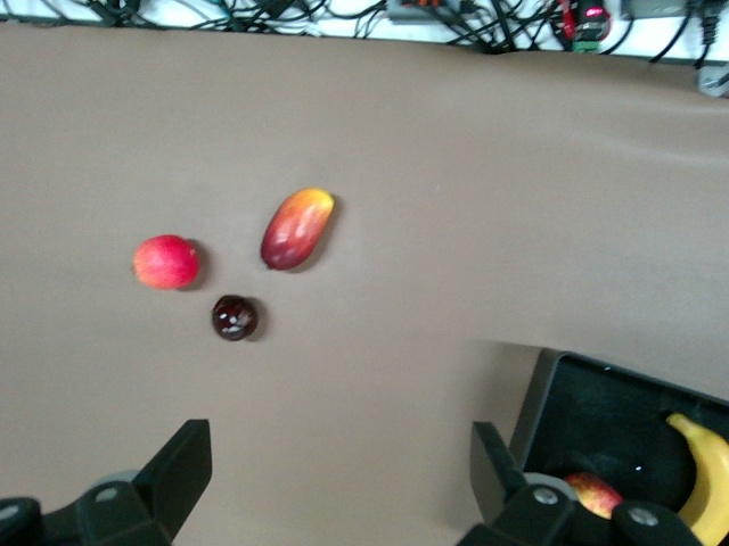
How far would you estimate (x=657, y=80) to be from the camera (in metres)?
0.54

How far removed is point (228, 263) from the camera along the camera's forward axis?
0.62 meters

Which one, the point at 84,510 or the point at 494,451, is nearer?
the point at 84,510

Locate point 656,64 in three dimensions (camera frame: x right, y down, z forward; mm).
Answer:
(354, -262, 537)

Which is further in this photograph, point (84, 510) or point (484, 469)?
point (484, 469)

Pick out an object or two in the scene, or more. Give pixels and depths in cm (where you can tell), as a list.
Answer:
- mango-like fruit [297, 226]: 54.8 cm
- box [548, 397]

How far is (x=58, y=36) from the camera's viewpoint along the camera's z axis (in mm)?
668

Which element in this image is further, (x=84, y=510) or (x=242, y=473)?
(x=242, y=473)

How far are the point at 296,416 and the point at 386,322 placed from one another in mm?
181

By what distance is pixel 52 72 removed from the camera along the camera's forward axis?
2.196 ft

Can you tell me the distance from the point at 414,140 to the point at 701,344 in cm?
43.1

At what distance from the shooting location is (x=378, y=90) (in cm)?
59.0

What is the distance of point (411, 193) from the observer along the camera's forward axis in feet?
1.91

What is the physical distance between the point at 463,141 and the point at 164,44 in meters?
0.46

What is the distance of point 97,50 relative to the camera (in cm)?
65.8

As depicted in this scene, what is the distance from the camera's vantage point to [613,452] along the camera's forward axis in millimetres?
537

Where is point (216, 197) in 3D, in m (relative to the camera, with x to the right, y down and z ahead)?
(-0.214, -0.114, 0.624)

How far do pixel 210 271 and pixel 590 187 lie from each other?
0.52 m
